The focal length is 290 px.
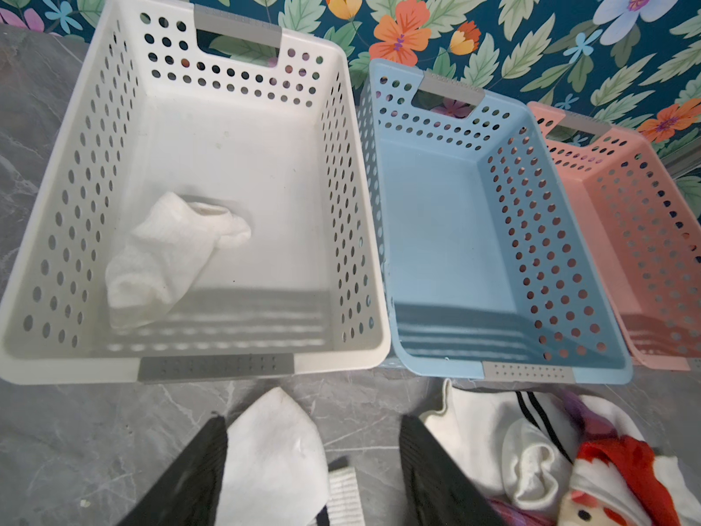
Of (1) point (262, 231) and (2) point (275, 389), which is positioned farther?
(1) point (262, 231)

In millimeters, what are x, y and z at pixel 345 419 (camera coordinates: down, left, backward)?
(121, 6, -244)

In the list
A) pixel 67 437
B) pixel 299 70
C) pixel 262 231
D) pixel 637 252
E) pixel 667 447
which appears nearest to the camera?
pixel 67 437

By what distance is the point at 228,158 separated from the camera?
293 millimetres

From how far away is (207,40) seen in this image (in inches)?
11.41

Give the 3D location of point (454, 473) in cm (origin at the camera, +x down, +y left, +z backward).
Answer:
(5.0, -2.6, -7.8)

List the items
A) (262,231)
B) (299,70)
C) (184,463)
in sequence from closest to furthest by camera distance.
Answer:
(184,463) < (262,231) < (299,70)

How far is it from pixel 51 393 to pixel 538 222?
454mm

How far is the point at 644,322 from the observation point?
42.5 centimetres

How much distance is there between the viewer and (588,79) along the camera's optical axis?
1.505 feet

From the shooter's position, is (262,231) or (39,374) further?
(262,231)

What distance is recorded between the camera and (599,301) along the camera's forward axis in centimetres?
28.3

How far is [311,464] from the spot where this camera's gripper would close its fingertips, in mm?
141

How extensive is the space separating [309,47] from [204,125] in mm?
130

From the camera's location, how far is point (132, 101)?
0.845 feet

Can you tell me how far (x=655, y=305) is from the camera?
0.419 meters

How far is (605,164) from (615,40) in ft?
0.492

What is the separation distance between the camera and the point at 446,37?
37.6 cm

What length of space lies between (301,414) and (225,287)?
115 millimetres

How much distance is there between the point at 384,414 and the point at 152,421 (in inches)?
7.10

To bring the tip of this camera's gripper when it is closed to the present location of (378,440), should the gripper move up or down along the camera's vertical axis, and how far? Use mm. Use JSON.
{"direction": "down", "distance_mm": 87}

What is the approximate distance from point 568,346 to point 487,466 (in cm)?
12.9

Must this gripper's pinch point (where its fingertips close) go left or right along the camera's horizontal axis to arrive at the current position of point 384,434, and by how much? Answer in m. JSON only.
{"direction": "right", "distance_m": 0.037}

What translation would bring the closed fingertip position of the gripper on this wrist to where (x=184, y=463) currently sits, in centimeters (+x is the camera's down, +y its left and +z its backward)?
(-0.5, 3.0, 2.6)

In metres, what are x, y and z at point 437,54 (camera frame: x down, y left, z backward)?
(-0.250, -0.109, -0.393)

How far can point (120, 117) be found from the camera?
23.5 centimetres

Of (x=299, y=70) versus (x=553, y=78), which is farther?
(x=553, y=78)
